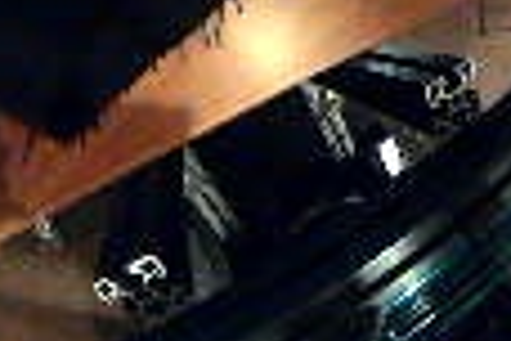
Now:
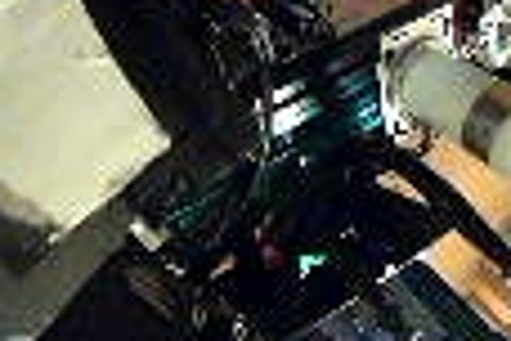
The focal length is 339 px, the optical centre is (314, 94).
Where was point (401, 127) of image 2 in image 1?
out of view
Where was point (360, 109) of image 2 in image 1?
out of view
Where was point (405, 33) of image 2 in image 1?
out of view
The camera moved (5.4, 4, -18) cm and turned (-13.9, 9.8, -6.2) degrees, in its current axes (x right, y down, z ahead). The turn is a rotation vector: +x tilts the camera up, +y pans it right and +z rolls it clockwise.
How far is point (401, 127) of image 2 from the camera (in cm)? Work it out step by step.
In image 1: out of view, so can't triangulate
Estimated depth ~ 49.9 cm
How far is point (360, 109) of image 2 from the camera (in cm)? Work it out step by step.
In image 1: out of view, so can't triangulate
Estimated depth ~ 45.7 cm
